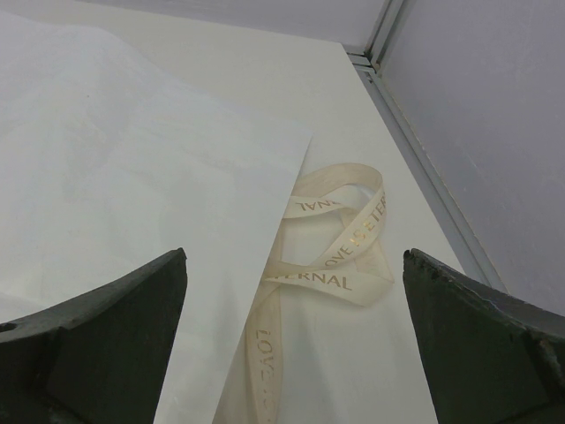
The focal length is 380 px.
ok so pixel x=146, y=276 and pixel x=21, y=295, which one is further away from the camera in this shot
pixel x=21, y=295
Tell me the distance between pixel x=21, y=295 and pixel x=367, y=224. In cm, please.
23.0
Compare the depth of pixel x=456, y=261 and pixel x=233, y=336; which is closer to the camera?
pixel x=233, y=336
What distance is pixel x=367, y=224 from the camera at (cm)?
29.9
